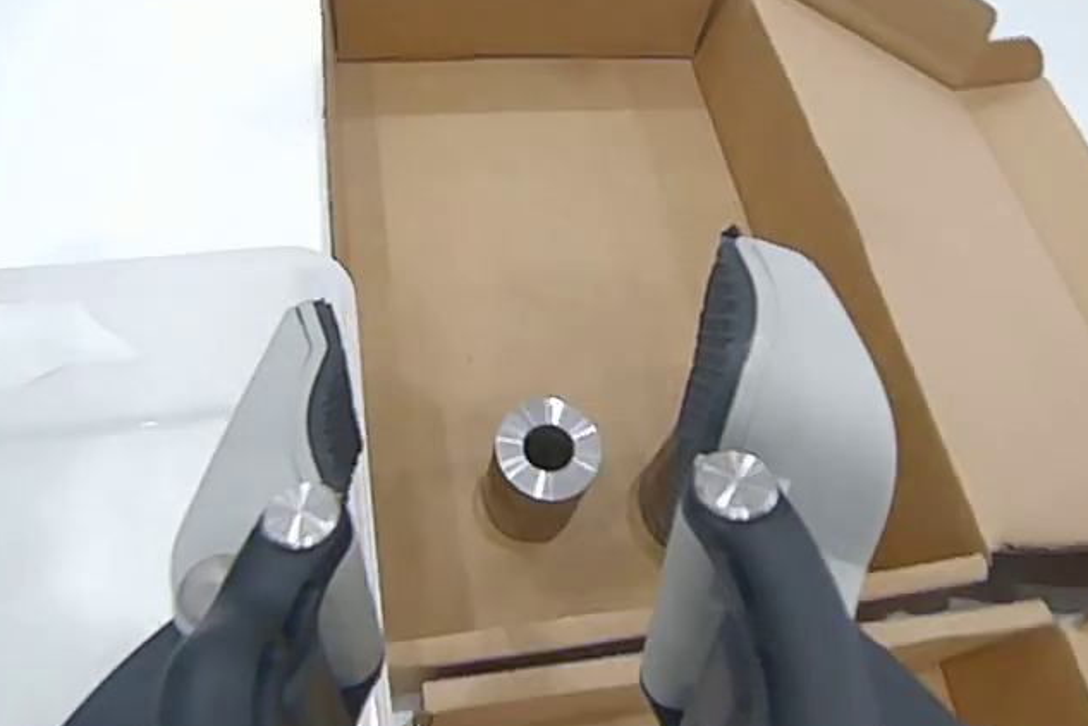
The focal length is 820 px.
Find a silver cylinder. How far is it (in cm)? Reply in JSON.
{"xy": [542, 468], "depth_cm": 28.7}
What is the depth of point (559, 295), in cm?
38.3
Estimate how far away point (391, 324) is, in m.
0.36
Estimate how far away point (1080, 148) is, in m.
0.51
